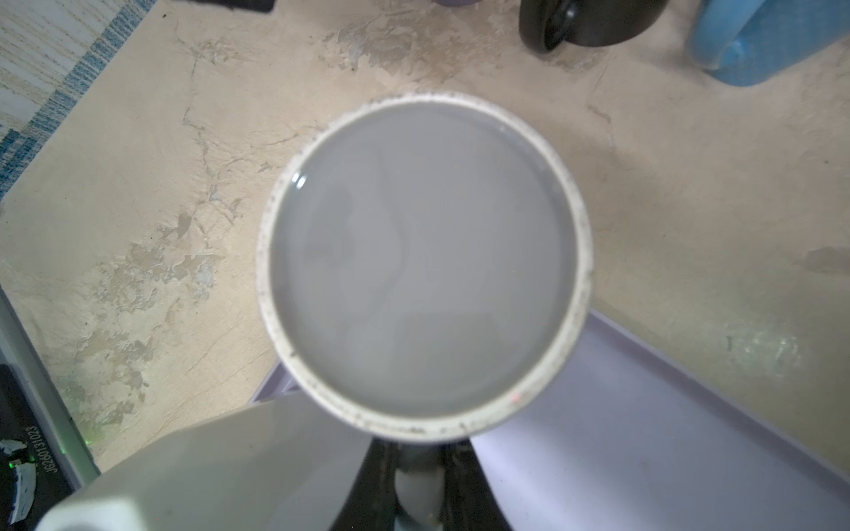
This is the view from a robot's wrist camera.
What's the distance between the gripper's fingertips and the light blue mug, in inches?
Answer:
8.9 inches
